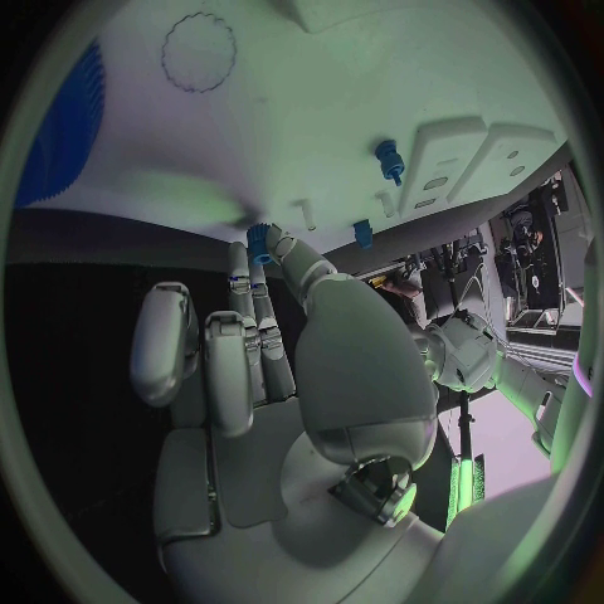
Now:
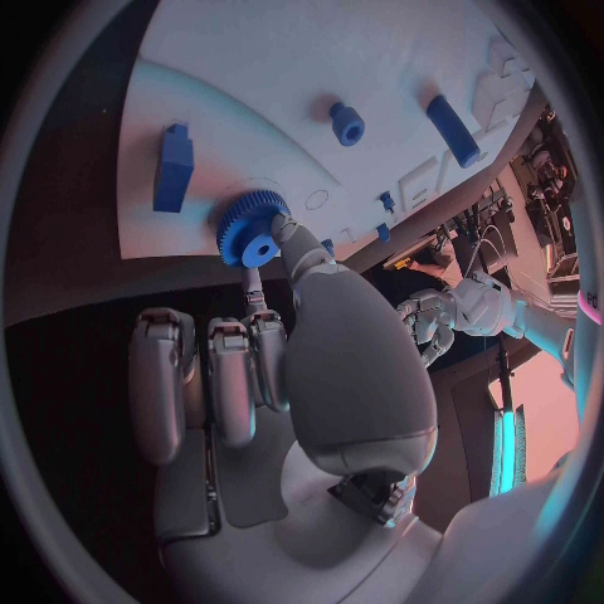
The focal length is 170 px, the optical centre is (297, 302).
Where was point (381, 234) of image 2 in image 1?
[360, 238]
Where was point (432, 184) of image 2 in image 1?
[456, 174]
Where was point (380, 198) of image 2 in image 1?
[378, 151]
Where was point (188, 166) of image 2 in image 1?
moved
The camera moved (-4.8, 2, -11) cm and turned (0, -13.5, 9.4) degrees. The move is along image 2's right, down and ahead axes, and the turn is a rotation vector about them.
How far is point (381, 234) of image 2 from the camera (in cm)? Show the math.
Match in image 1: (360, 238)
Lens distortion: too large to triangulate
Estimated depth: about 26.9 cm
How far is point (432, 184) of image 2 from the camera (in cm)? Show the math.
Match in image 1: (456, 174)
Lens distortion: too large to triangulate
Estimated depth: about 16.7 cm
